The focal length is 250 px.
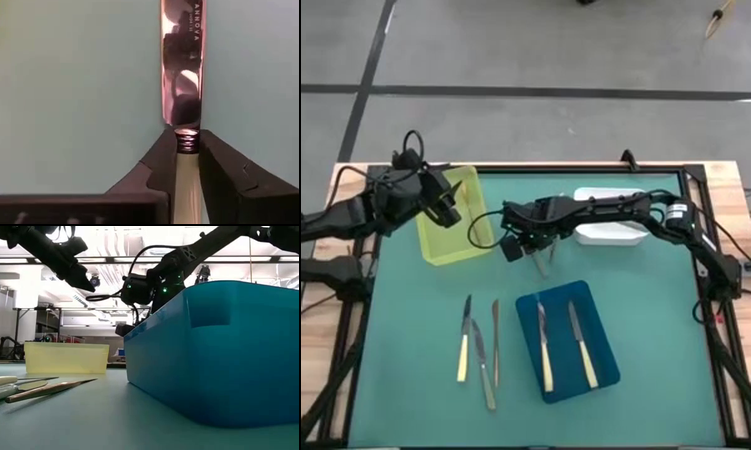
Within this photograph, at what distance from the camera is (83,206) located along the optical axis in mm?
36

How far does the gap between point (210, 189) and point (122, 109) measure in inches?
2.05

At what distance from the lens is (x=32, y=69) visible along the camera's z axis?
120mm

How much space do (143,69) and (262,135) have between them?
0.060 metres

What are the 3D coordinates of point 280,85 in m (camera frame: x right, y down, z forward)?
(0.055, -0.011, 0.101)

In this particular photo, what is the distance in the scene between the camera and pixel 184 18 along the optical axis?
0.098 m

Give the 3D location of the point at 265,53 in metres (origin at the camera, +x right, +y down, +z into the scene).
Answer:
(0.049, -0.024, 0.099)

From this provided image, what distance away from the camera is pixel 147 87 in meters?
0.111

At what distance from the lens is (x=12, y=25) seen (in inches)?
4.63

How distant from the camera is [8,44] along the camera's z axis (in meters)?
0.120

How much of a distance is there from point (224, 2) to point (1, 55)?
105 millimetres

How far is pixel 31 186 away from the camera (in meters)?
0.132

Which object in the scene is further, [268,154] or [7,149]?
[7,149]

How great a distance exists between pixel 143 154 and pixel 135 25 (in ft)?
0.190

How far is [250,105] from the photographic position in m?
0.104

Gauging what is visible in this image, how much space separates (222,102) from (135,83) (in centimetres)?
3.9

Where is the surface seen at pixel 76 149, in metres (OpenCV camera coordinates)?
(-0.035, 0.018, 0.123)

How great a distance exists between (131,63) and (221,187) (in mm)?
64

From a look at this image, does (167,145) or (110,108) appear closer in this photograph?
(167,145)

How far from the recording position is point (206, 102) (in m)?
0.107
